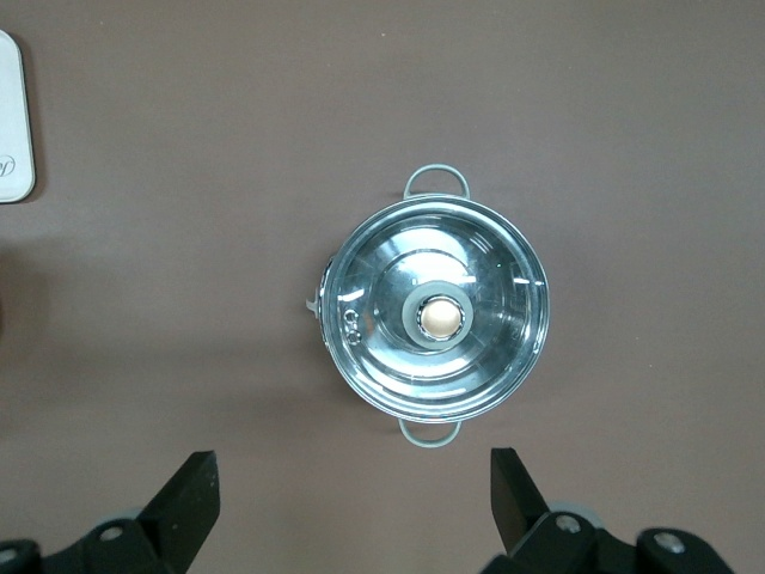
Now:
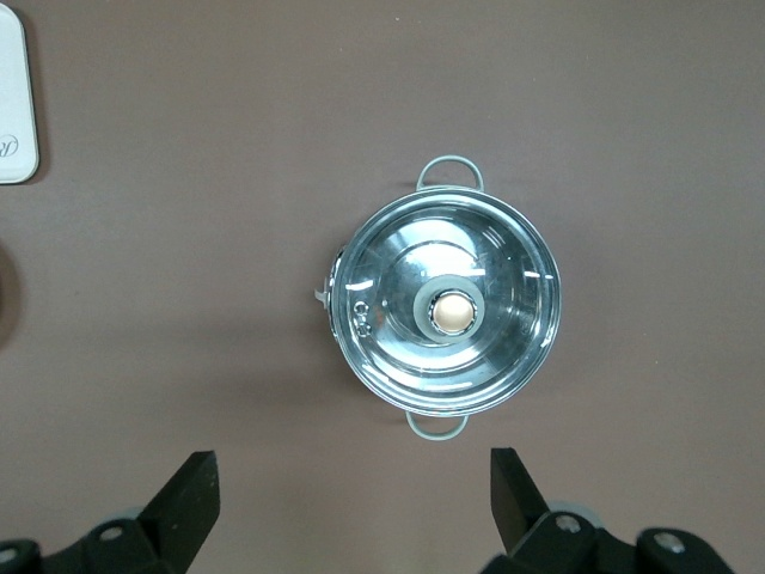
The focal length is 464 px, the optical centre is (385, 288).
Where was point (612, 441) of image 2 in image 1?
[609, 447]
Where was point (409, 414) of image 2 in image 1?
[402, 421]
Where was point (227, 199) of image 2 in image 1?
[220, 212]
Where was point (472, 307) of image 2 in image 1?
[460, 313]
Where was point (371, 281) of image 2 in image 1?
[362, 290]
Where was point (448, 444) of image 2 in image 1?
[443, 450]
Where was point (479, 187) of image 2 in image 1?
[465, 194]
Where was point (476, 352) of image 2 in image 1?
[468, 359]
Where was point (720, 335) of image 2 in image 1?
[712, 337]
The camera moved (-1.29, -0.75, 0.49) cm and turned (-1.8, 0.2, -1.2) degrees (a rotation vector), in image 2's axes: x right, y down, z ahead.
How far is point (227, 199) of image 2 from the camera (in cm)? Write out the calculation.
Match in image 1: (220, 212)
Lens distortion: small
With the camera's turn undone = (220, 212) rotated by (1.8, -0.2, 1.2) degrees = (219, 193)
Disparity in x = 219 - 227 = -8 px, too small to triangulate
Estimated depth ≈ 60.1 cm
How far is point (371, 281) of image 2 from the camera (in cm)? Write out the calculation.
Match in image 1: (362, 290)
Lens distortion: small
With the camera's turn undone = (362, 290) rotated by (1.8, -0.2, 1.2) degrees = (360, 275)
Disparity in x = 360 - 371 = -11 px
Pixels from centre = 360 - 385 = -25 px
Depth = (focal length × move right - pixels from centre × move ahead) / disparity = (464 × (-1.29) - (-25) × 0.49) / (-11) = (-598.56 - (-12.25)) / (-11) = -586.31 / (-11) = 53.3 cm
